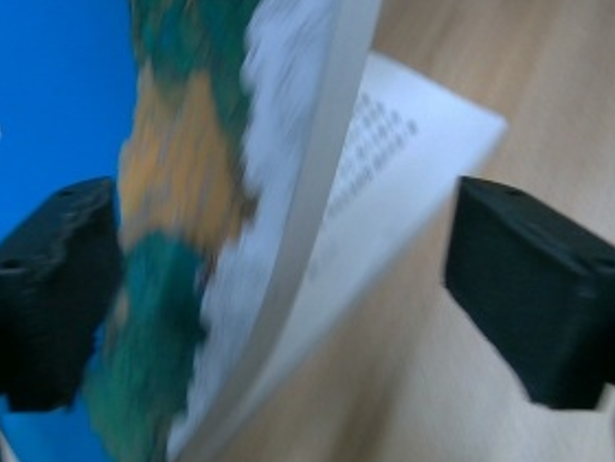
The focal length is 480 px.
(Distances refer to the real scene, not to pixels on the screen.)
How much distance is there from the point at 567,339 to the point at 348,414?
7.9 cm

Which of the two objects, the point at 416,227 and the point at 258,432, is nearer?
the point at 258,432

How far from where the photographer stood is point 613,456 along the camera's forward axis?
0.14 m

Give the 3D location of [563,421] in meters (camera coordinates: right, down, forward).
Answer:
(0.069, 0.052, 0.139)

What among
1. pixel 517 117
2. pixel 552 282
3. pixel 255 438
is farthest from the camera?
pixel 517 117

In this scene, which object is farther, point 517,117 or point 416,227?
point 517,117

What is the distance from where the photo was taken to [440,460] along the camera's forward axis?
0.14m

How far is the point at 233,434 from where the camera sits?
0.14 metres

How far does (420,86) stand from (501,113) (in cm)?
3.2

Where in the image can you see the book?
(7, 89)

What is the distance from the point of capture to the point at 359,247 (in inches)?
6.43

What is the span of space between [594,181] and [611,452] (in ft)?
0.28

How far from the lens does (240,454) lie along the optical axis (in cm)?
13.5

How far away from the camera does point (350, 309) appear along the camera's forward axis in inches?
6.07

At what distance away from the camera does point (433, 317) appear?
0.15 meters

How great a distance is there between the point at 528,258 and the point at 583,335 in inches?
0.54

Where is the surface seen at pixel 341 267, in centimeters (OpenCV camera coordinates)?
(1.1, 1.2, 16.0)

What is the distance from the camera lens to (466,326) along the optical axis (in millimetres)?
151
